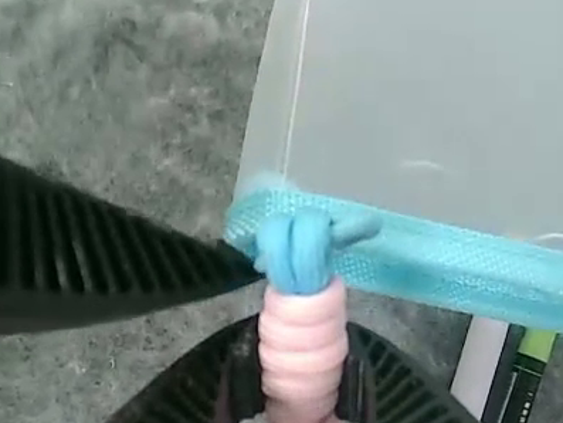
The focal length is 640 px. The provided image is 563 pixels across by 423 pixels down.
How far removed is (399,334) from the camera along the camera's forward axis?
0.696 feet

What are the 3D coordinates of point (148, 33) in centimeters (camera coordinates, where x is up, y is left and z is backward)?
(5.9, 4.4, -22.2)

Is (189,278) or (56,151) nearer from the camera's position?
(189,278)

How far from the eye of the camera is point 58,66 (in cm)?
21.9

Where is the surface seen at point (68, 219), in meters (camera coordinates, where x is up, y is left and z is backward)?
(-0.001, 0.034, -0.106)

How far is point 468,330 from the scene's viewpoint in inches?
8.30

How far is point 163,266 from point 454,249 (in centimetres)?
6.9

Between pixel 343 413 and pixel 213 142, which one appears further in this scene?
pixel 213 142

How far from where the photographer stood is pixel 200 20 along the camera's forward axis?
22.3 centimetres

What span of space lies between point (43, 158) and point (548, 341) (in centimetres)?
17.6

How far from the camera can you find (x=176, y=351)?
21.0cm

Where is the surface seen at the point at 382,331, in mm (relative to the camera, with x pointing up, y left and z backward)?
(-40, -34, -212)

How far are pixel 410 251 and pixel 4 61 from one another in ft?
0.49

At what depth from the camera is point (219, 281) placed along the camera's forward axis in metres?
0.12

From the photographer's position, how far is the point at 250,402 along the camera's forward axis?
0.12 m

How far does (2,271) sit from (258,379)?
4.8cm

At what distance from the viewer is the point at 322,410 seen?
0.12 meters

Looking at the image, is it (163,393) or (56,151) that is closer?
(163,393)

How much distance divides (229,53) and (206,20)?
0.01 metres

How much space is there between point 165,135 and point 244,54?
0.126ft

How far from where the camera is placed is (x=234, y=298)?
21.2 cm
